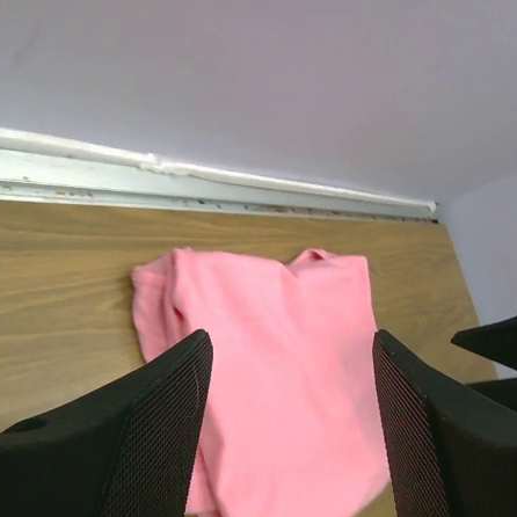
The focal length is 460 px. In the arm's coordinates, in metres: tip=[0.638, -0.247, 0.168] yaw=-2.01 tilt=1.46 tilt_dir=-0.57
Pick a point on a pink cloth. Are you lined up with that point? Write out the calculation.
Pink cloth: pixel (291, 460)
Spot straight below the gripper: (78, 412)
Offset right in the picture: about 0.146 m
Offset up in the picture: about -0.011 m
Picture right, in the arm's axes = (cos(yaw), sin(yaw)) = (cos(-2.01), sin(-2.01)) = (-0.425, -0.905)
Picture up, in the arm's axes = (-sin(yaw), cos(yaw)) = (0.905, -0.425)
Move = offset right * picture right + offset up * picture up = 0.146 * (-0.425, -0.905) + (-0.011) * (0.905, -0.425) = (-0.072, -0.127) m
Target = tip + move = (0.638, -0.247) + (-0.072, -0.127) = (0.566, -0.374) m
Length of the move = sqrt((-0.072)^2 + (-0.127)^2) = 0.146 m
Lined up (within 0.02 m)? 0.146 >= 0.02, so no
